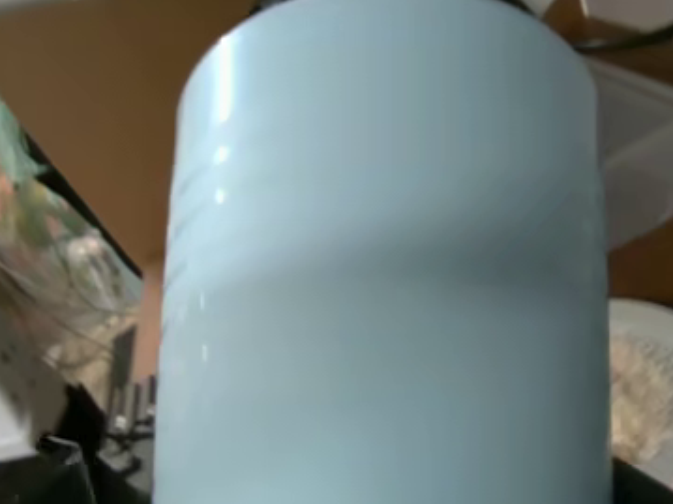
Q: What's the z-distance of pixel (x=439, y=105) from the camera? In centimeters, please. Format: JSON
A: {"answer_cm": 7.2}
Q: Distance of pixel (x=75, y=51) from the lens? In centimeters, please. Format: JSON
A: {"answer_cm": 78.9}
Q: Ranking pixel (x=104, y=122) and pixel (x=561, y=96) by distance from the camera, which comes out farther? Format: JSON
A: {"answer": "pixel (x=104, y=122)"}
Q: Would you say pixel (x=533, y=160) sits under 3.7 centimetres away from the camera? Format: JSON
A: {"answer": false}
